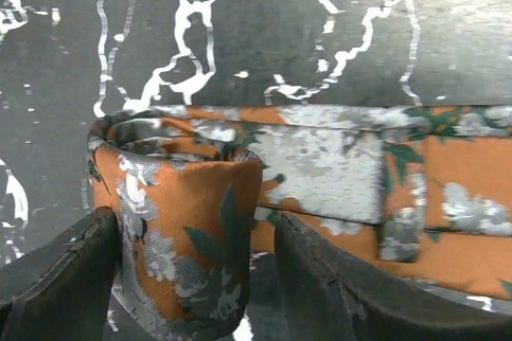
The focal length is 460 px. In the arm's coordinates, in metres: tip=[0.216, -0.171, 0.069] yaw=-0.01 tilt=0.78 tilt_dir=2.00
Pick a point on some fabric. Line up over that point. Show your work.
Fabric: at (491, 201)
Going straight down, the gripper lands at: (193, 220)
Error right in the picture ≈ 0.090 m
Error up in the picture ≈ 0.006 m
Picture right, in the arm's axes = (cos(yaw), sin(yaw)) = (cos(-0.01), sin(-0.01)) = (1.000, -0.010)
Picture up, in the arm's axes = (-sin(yaw), cos(yaw)) = (0.010, 1.000)
Move = error right × picture right + error up × picture up = 0.090 × (1.000, -0.010) + 0.006 × (0.010, 1.000) = (0.090, 0.005) m
Goal = tip + move = (0.216, -0.171) + (0.090, 0.005) = (0.306, -0.166) m
Length of the move = √(0.090² + 0.005²) = 0.090 m
Already lined up (within 0.02 m)? 0.090 ≥ 0.02, so no
